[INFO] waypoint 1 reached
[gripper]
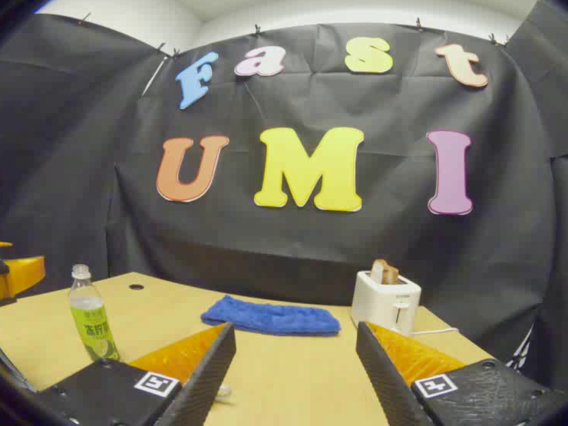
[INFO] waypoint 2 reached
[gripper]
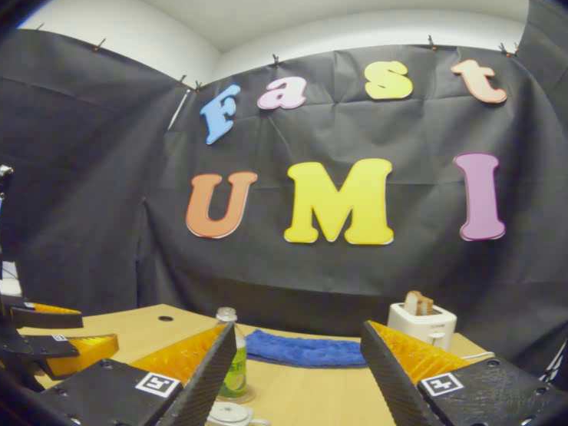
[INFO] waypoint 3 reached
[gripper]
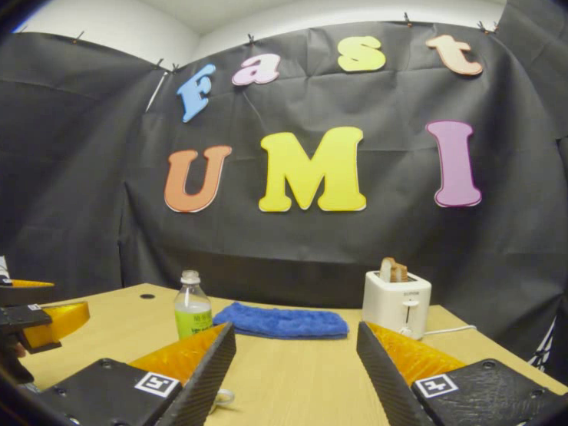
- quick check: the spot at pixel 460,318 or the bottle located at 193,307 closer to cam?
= bottle located at 193,307
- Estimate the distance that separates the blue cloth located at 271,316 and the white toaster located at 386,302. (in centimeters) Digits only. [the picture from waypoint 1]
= 30.6
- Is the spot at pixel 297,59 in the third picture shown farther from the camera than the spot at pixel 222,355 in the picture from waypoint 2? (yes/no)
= Yes
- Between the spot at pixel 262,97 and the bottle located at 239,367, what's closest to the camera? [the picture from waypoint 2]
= bottle located at 239,367
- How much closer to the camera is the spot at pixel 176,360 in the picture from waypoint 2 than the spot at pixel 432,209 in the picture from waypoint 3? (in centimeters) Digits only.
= 52.3
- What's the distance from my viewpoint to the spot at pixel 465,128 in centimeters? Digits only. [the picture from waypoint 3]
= 57.0
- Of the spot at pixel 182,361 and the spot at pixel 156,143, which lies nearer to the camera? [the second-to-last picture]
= spot at pixel 182,361
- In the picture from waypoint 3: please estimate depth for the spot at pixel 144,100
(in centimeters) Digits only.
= 111.3
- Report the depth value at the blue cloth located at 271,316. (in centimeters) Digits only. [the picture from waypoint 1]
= 60.6
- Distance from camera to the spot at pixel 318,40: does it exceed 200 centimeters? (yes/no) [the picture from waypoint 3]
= No
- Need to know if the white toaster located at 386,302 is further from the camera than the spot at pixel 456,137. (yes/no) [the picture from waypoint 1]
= No
